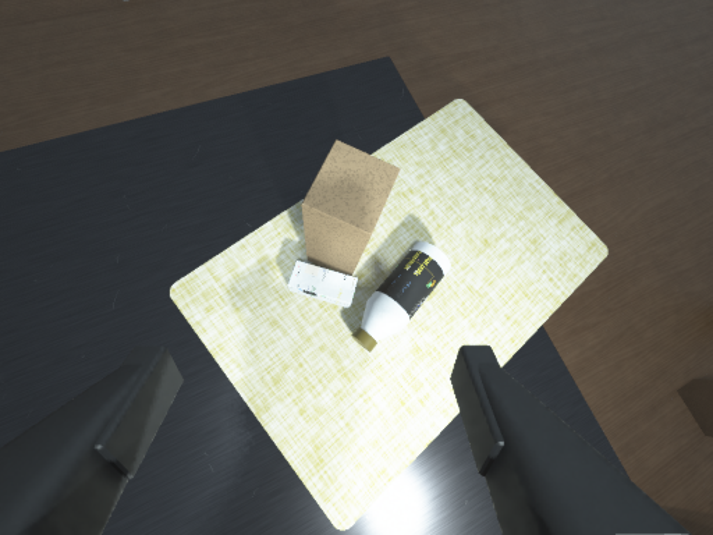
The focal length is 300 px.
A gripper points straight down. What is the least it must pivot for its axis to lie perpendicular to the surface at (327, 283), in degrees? 0 deg
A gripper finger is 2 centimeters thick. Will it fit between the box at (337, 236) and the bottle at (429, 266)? yes
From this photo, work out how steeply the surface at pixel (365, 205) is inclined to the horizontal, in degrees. 0 deg
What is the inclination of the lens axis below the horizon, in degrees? 73 deg
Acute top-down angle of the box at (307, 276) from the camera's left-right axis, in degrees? 15 deg
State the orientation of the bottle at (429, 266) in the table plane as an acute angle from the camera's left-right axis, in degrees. 49 deg
